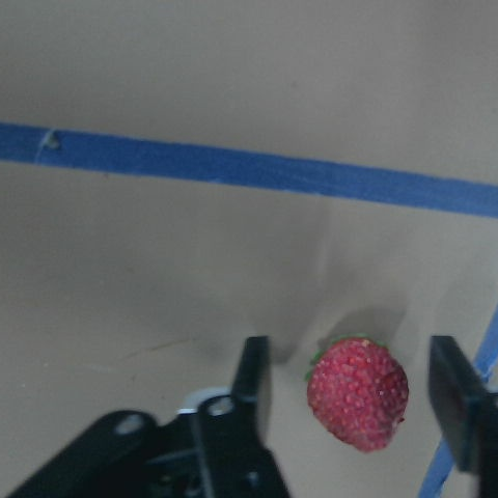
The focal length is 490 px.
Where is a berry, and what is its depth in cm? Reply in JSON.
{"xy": [359, 384], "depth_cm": 13.9}
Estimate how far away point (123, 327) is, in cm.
14.7
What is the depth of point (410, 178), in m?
0.133
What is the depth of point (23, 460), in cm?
17.0
